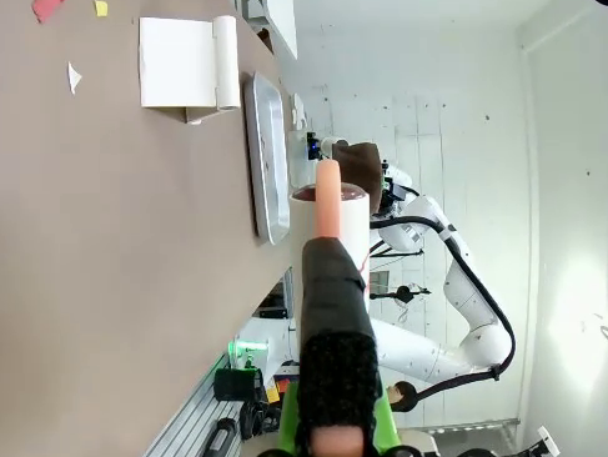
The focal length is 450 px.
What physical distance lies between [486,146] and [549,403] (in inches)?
87.93

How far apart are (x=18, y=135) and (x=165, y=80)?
220 mm

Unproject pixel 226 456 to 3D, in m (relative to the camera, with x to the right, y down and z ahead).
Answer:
(-0.178, 0.521, 0.941)

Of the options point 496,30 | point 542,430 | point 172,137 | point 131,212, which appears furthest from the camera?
point 496,30

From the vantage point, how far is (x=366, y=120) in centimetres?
383.3

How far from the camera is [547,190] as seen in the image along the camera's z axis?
3.283m

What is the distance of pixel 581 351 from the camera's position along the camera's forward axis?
105.36 inches

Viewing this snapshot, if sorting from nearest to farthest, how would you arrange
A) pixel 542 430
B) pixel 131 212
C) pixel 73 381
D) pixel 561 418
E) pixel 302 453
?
pixel 302 453, pixel 73 381, pixel 131 212, pixel 542 430, pixel 561 418

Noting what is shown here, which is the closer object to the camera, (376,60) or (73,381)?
(73,381)

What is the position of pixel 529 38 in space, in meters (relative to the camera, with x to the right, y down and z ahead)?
(1.863, -1.605, 3.224)

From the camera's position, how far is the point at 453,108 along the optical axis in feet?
12.047

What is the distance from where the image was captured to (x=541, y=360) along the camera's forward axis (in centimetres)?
345.4

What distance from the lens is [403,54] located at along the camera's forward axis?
12.105ft

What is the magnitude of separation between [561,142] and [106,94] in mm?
3367

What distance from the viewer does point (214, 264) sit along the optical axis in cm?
64.7

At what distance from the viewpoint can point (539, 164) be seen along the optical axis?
3.426 metres

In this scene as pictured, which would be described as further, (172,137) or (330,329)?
(172,137)

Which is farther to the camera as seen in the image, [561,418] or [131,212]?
[561,418]

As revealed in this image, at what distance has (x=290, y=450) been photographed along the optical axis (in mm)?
104

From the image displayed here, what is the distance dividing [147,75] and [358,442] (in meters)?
0.437

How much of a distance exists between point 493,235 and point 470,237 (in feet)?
0.704

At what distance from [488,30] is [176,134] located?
382.2 centimetres

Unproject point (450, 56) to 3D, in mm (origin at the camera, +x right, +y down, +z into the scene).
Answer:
(1257, -1498, 3612)
